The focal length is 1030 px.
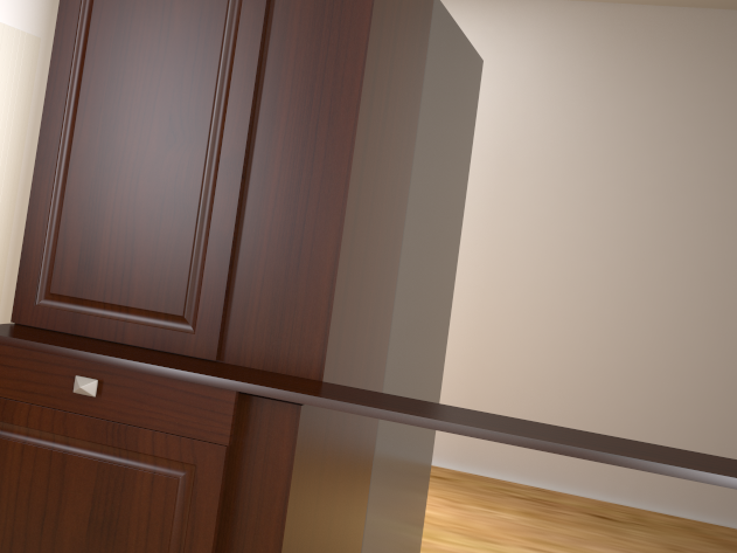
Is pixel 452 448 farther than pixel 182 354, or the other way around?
pixel 452 448

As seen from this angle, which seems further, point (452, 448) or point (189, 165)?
point (452, 448)

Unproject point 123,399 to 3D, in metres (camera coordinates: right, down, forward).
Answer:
(-0.48, 0.24, 2.02)

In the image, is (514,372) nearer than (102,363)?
No

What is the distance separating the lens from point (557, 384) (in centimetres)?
532

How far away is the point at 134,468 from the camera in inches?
79.4

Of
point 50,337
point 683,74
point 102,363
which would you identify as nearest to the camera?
point 102,363

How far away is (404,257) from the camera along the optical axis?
2.72 metres

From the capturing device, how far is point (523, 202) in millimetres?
5350

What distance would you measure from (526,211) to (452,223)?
207 cm

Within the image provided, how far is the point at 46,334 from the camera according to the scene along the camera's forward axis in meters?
2.19

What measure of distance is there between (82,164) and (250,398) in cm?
66

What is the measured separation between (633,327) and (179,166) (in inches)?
139

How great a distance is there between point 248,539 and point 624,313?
355 centimetres

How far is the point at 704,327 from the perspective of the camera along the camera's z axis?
5147 millimetres

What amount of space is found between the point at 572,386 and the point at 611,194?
972mm

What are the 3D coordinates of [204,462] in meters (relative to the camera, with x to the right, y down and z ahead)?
(-0.31, 0.35, 1.98)

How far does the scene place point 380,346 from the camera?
2578 millimetres

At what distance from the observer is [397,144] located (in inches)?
97.0

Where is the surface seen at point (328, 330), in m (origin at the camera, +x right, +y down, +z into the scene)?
(-0.08, 0.11, 2.12)

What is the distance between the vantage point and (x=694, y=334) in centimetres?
516

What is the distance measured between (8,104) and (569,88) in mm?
2943

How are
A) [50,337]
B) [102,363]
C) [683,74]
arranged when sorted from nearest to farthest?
[102,363]
[50,337]
[683,74]
